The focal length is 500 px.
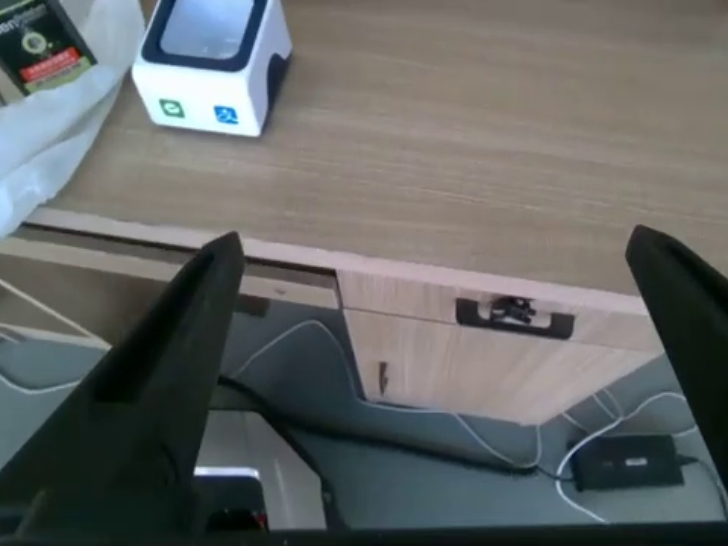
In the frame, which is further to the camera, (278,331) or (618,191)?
(278,331)

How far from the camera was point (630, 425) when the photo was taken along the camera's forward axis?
3.200 ft

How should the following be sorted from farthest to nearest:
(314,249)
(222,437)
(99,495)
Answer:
(222,437) > (314,249) > (99,495)

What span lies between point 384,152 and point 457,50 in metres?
0.15

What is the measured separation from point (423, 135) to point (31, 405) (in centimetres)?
97.6

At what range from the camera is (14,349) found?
3.398 feet

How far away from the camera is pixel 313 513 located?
2.413 feet

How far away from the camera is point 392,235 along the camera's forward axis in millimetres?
372

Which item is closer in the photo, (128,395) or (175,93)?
(128,395)

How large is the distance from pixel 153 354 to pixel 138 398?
0.035ft

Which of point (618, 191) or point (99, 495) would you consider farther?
point (618, 191)

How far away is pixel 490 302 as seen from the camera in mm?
396

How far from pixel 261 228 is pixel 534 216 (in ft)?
0.69

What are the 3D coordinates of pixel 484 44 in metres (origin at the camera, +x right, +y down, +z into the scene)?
(0.117, -0.221, 0.468)

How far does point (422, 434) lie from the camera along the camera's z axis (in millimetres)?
941

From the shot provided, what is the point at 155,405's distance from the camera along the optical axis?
77 mm

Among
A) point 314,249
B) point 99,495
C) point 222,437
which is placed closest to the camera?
point 99,495

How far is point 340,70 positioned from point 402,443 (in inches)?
28.05

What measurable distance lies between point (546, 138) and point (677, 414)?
2.818 ft

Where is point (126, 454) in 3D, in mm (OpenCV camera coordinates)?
(-32, 25, 69)

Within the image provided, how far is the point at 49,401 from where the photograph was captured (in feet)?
3.27

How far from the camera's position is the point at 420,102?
1.421ft

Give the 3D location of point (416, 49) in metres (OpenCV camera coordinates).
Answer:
(0.050, -0.213, 0.466)
